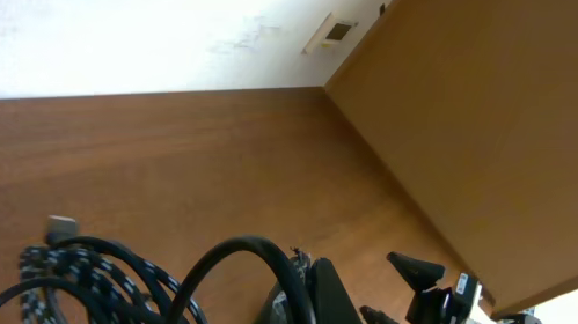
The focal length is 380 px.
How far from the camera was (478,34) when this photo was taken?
35.65 inches

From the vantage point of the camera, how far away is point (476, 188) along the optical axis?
0.971 metres

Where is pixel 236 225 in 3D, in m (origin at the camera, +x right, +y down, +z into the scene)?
(-0.090, 0.110, 0.676)

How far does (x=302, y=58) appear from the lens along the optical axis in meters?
0.999

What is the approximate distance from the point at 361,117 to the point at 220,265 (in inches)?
27.67

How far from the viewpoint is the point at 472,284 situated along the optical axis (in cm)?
45.9

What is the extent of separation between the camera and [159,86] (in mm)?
764

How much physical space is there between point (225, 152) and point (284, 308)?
720mm

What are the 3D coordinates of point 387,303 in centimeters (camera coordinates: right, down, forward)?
(20.0, 28.6, 75.8)

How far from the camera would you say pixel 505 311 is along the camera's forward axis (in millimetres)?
979

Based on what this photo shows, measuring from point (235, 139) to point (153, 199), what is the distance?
25.1cm

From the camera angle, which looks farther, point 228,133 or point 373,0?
point 373,0

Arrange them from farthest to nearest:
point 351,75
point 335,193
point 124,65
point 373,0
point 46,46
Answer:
1. point 351,75
2. point 373,0
3. point 335,193
4. point 124,65
5. point 46,46

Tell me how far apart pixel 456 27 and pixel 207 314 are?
88.0 cm

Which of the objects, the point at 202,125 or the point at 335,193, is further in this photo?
the point at 335,193

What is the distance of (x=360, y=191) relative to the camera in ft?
3.150

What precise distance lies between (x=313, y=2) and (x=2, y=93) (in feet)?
1.940

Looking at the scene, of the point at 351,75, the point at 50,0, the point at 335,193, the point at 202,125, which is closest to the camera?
the point at 50,0

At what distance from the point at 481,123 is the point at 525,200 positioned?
223mm

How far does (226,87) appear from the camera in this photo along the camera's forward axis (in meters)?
0.905

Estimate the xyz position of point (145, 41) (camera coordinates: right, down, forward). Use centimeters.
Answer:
(-24.2, -20.5, 64.5)

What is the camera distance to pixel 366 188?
38.84 inches

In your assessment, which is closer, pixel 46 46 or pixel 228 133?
pixel 46 46
